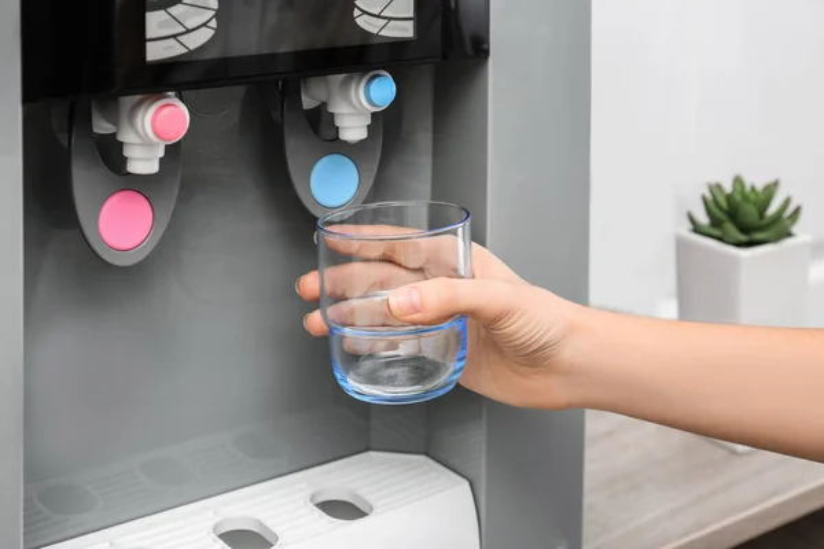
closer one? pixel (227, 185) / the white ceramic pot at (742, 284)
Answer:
Pixel (227, 185), by the look of it.
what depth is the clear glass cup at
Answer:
It's roughly 0.950 meters from the lens.
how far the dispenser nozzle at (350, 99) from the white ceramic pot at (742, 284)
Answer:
About 0.451 meters apart.
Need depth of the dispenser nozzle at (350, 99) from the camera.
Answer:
That's 0.977 meters.
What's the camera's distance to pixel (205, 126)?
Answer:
That's 0.994 meters.
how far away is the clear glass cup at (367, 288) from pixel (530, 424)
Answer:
Estimated: 0.172 meters.
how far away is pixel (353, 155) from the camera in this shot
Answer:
It's roughly 1.017 meters from the lens.
